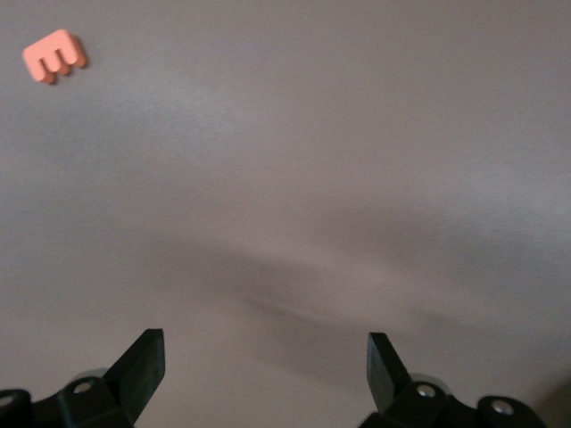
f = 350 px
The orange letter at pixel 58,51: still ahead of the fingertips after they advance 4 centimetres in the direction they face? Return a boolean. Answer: true
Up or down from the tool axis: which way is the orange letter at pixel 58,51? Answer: The gripper should go up.
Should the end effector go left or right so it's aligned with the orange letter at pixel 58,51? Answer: Left, I think.
